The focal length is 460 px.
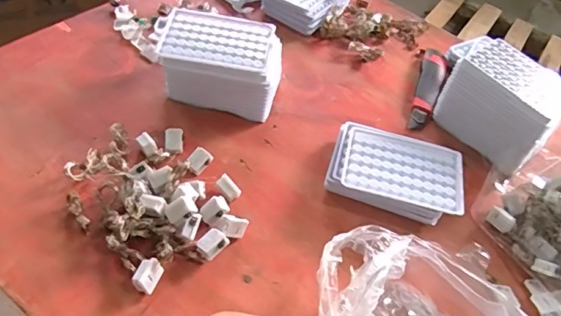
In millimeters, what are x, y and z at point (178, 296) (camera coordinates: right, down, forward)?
(-92, 125, 414)

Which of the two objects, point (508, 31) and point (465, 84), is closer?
point (465, 84)

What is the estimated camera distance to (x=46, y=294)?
39.7cm

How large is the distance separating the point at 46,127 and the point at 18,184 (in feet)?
0.26

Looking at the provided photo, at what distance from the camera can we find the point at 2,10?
1.11 m

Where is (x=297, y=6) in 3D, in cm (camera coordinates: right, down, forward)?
(2.6, -22.9, 69.7)

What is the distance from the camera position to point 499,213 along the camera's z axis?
51.7cm

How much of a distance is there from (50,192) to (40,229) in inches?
1.66

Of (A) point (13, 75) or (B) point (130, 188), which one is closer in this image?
(B) point (130, 188)

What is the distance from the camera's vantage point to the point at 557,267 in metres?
0.47

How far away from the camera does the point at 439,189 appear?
49.8 cm

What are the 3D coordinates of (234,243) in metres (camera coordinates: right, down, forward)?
(-0.046, 0.085, 0.458)

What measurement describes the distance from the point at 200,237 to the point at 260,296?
0.08m

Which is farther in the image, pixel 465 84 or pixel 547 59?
pixel 547 59

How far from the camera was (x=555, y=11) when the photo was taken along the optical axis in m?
1.99

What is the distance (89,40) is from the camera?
2.016ft

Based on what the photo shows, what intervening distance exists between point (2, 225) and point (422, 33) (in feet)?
2.15

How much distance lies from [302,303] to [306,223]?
9.0 cm

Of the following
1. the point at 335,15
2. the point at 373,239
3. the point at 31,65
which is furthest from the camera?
the point at 335,15

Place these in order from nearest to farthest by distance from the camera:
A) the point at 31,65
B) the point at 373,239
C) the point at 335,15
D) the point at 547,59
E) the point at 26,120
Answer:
the point at 373,239 → the point at 26,120 → the point at 31,65 → the point at 335,15 → the point at 547,59

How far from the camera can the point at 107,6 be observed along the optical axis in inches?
26.37

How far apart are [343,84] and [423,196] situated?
22.6cm

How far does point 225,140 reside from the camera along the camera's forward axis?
0.55 m
